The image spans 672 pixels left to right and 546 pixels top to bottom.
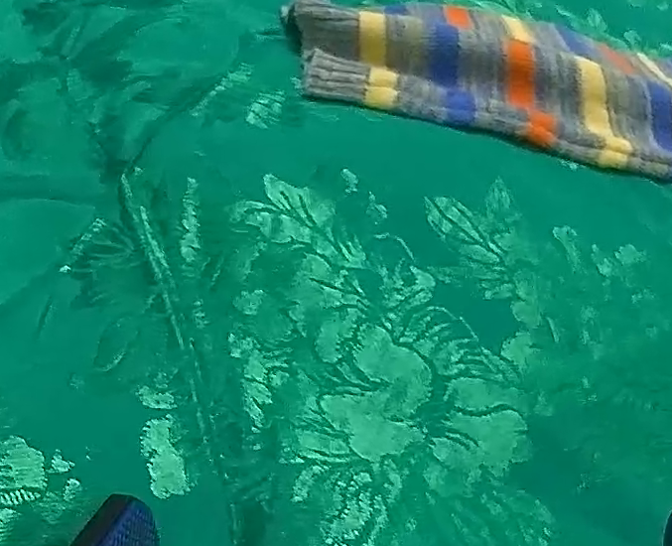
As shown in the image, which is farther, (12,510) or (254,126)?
(254,126)

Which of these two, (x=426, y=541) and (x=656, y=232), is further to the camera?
(x=656, y=232)

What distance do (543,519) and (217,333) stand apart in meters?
0.08

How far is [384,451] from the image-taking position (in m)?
0.12

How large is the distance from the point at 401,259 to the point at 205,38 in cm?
12.7

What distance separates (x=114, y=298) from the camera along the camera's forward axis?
0.465 ft

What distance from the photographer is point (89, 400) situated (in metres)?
0.12

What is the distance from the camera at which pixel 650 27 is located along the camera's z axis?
0.942 feet

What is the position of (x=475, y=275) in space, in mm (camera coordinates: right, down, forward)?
(37, 0, 158)

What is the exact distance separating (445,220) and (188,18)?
0.469 feet

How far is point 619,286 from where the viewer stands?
0.16 meters

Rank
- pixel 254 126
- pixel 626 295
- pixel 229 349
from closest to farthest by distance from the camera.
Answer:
pixel 229 349
pixel 626 295
pixel 254 126

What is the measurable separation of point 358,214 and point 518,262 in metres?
0.05

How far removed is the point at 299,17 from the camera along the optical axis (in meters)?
0.21

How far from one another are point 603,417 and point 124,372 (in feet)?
0.37

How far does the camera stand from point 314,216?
0.17m

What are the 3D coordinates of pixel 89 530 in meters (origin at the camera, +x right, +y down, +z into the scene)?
(-0.042, 0.041, 0.089)

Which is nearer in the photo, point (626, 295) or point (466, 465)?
point (466, 465)

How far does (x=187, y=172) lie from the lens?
0.17m

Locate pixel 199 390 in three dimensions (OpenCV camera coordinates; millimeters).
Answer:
(-30, 25, 129)

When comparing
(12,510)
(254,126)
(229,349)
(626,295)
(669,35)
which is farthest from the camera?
(669,35)

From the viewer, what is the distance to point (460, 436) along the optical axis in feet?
0.42

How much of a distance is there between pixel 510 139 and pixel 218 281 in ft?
0.36
